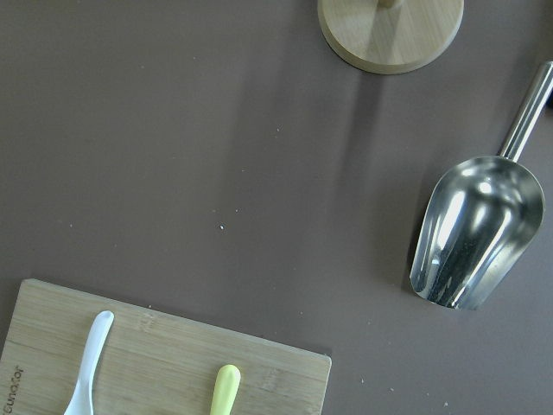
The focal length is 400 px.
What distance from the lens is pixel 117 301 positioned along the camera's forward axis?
41.3cm

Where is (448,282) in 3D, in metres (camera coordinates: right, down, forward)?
(0.160, 0.072, 0.376)

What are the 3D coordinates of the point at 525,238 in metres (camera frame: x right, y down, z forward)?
(0.222, 0.029, 0.357)

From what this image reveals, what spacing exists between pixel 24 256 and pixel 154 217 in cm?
15.1

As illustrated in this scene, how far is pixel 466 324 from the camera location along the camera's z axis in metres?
0.39

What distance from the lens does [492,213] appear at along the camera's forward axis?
1.212ft

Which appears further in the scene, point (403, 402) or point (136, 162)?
point (136, 162)

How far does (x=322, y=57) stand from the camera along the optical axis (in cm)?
42.8

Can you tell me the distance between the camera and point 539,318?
1.249ft

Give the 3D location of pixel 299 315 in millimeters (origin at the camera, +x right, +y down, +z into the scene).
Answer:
(22, 109, 401)

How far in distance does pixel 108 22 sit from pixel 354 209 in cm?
34.8

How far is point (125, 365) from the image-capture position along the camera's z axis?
0.40m

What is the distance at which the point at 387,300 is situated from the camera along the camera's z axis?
39.5 centimetres

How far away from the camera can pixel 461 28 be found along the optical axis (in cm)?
41.7

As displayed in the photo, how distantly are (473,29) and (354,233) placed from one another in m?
0.25

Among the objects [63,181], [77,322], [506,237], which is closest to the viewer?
[506,237]

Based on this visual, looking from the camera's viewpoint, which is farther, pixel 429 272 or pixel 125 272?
pixel 125 272

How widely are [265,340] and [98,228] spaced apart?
214 millimetres

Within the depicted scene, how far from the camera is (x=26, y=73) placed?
0.46 meters

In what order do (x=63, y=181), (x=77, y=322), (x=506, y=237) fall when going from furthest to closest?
(x=63, y=181) → (x=77, y=322) → (x=506, y=237)

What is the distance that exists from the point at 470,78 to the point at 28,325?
1.708 ft

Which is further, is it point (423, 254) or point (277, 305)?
point (277, 305)

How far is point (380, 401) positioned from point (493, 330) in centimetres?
12.8
